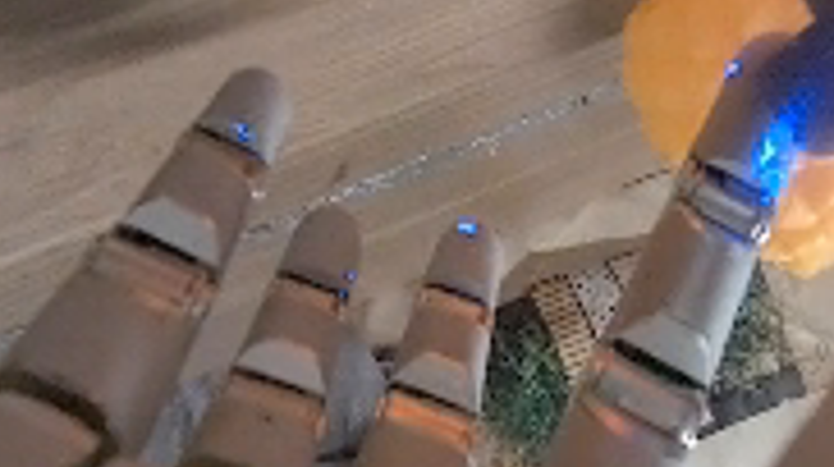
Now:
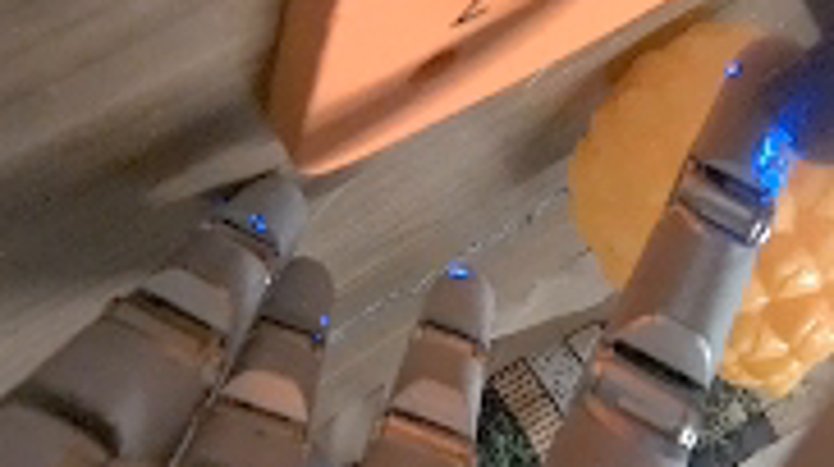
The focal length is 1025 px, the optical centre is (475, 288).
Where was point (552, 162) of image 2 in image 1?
[604, 37]
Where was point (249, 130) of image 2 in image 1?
out of view
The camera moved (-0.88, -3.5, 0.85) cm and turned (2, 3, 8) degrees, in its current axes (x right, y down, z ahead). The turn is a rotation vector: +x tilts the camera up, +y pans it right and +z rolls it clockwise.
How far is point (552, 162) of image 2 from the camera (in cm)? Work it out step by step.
In image 1: (604, 37)
Lens distortion: small, but non-square pixels can throw off triangulation
Estimated depth ≈ 36.1 cm
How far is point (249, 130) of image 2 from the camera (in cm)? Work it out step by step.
In image 1: out of view, so can't triangulate
Estimated depth ≈ 16.9 cm
